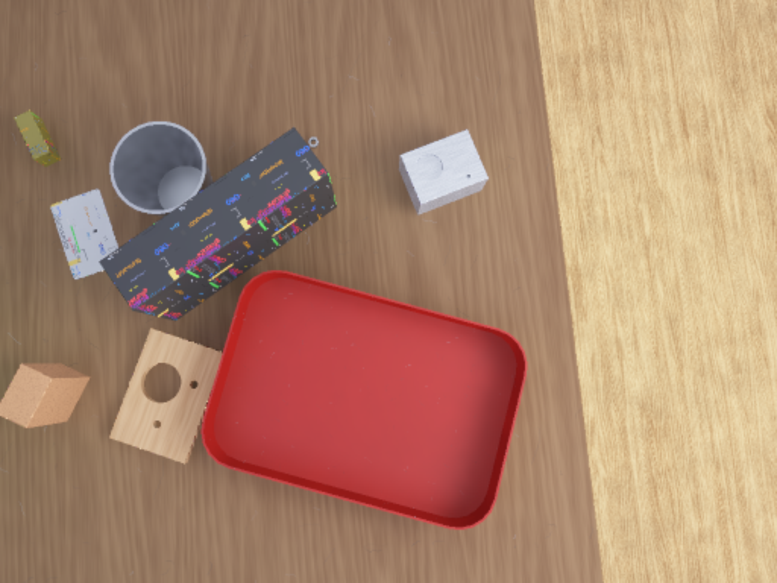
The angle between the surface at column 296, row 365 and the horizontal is 0 degrees.
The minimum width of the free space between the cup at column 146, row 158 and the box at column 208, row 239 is 1.1 centimeters.
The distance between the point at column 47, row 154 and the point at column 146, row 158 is 11.3 centimeters.
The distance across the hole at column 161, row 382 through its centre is 4.1 centimeters.
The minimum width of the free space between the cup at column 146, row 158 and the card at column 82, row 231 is 5.3 centimeters.
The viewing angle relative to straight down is 7 degrees.
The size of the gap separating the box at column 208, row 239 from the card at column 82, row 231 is 3.3 centimeters.
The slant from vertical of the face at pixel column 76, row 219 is 90 degrees.
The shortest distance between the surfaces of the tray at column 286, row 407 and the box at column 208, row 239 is 1.9 centimeters.
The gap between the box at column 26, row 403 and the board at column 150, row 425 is 4.3 centimeters.
